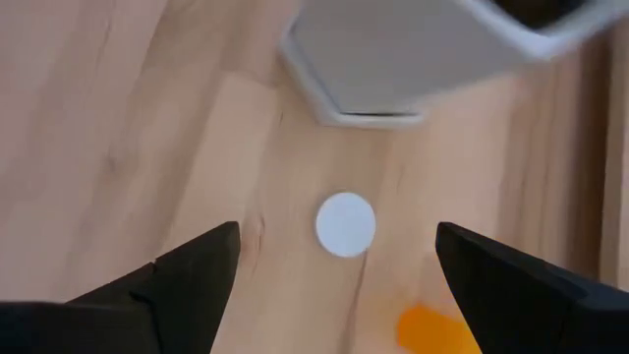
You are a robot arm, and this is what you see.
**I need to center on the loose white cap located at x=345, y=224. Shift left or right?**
right

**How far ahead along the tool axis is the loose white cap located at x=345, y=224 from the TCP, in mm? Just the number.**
108

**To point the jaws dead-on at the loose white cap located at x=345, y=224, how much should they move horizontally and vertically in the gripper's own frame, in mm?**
13 to the right and 55 down

